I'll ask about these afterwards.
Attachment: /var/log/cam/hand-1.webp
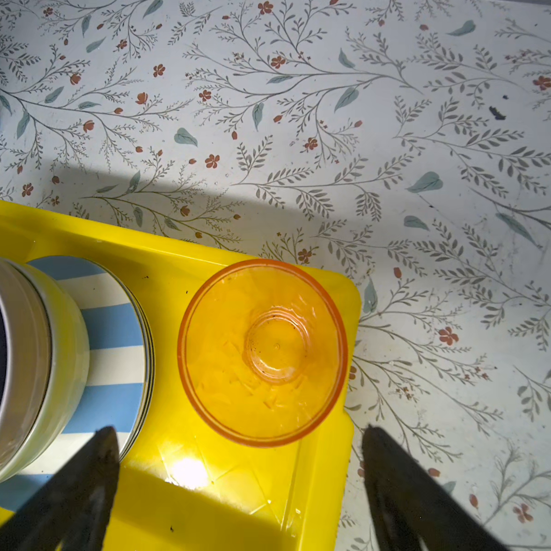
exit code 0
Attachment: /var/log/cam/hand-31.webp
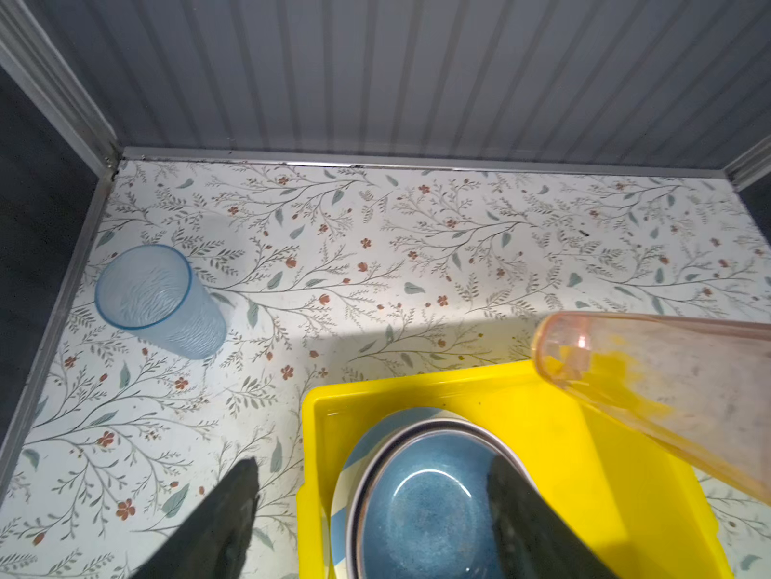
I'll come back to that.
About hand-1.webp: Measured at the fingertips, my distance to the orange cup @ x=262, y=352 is 7.6 in.
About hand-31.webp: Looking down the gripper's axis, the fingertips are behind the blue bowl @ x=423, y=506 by 4.5 in.
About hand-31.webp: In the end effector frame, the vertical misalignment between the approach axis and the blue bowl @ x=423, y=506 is 7.9 in down.
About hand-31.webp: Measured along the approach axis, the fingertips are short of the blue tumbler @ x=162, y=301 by 11.0 in.
